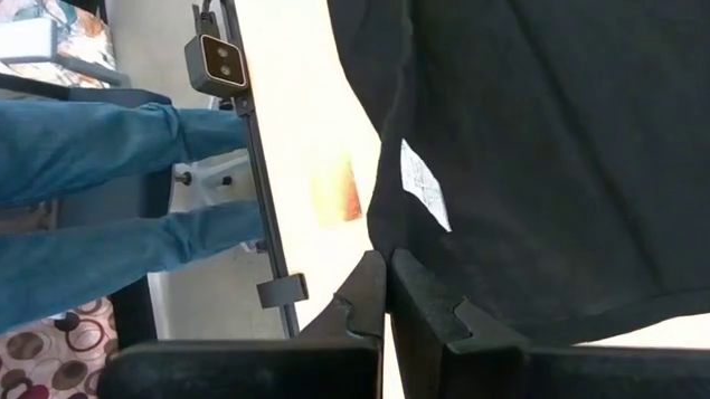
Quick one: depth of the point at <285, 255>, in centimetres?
34.4 centimetres.
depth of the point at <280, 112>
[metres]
0.343 metres.
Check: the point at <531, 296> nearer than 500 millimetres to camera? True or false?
True.
